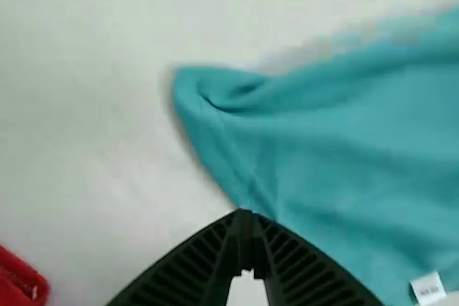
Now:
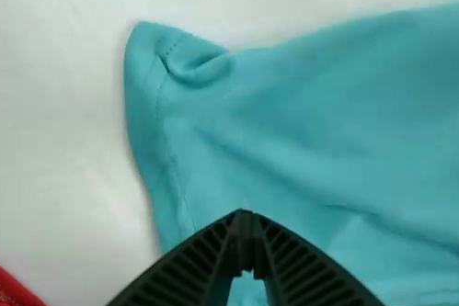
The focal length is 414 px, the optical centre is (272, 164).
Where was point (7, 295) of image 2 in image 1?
[3, 268]
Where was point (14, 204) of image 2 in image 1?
[2, 177]
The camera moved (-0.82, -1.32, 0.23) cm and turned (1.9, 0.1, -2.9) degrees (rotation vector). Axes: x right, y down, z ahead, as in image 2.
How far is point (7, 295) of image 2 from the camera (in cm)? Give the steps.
In image 1: (3, 268)
Lens distortion: small
Without the rotation = (3, 268) rotated by (-1.9, -0.1, 2.9) degrees = (-6, 269)
Disparity in y = 269 - 295 = -26 px
Pixels from centre = 269 - 164 = 105 px
Depth = (focal length · move down - pixels from centre · move ahead) / disparity = (414 · (-1.32) - 105 · 0.23) / (-26) = (-546.48 - 24.15) / (-26) = -570.63 / (-26) = 21.9 cm
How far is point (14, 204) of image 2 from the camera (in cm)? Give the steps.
In image 1: (2, 177)
Lens distortion: small
Without the rotation = (2, 177) rotated by (-1.9, -0.1, 2.9) degrees = (0, 177)
Disparity in y = 177 - 204 = -27 px
Pixels from centre = 177 - 164 = 13 px
Depth = (focal length · move down - pixels from centre · move ahead) / disparity = (414 · (-1.32) - 13 · 0.23) / (-27) = (-546.48 - 2.99) / (-27) = -549.47 / (-27) = 20.4 cm
